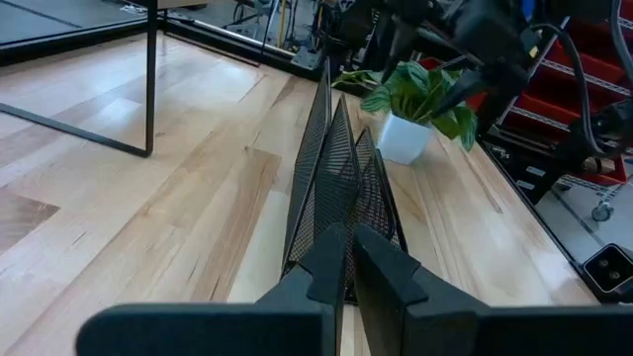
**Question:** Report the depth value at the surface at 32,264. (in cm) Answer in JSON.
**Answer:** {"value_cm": 19.3}

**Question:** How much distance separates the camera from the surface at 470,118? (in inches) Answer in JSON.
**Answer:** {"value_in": 17.5}

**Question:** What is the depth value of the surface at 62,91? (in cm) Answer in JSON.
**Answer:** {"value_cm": 34.5}

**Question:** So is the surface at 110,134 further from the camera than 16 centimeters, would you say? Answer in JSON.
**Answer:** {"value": true}

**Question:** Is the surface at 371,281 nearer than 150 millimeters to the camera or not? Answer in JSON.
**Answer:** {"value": true}

